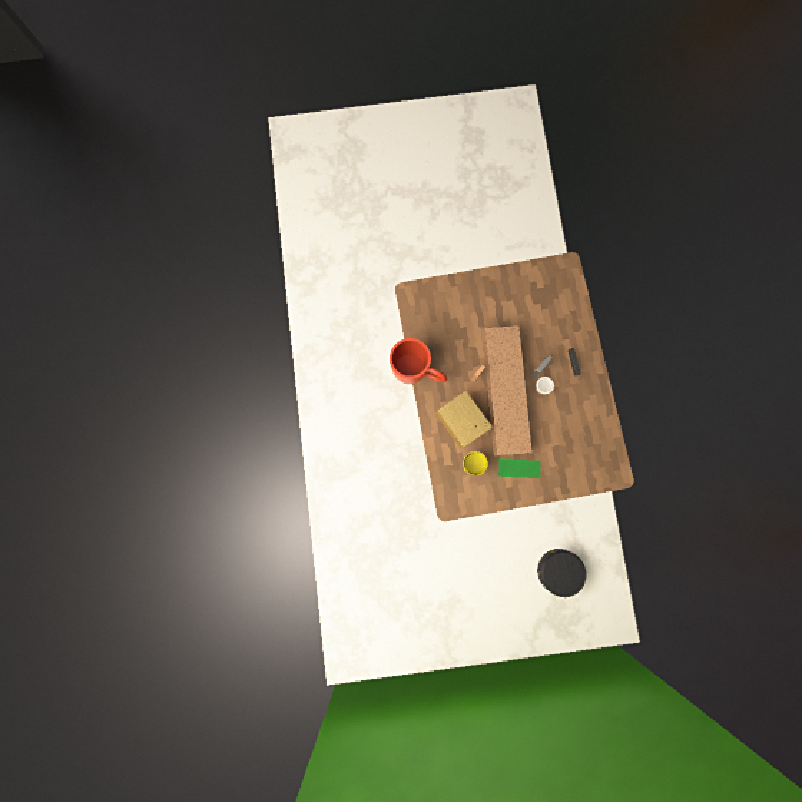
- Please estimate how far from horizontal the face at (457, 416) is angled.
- about 0°
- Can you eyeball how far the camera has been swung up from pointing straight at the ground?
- about 8°
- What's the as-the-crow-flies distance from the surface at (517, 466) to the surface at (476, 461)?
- about 0.083 meters
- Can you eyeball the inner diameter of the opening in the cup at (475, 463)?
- about 0.044 meters
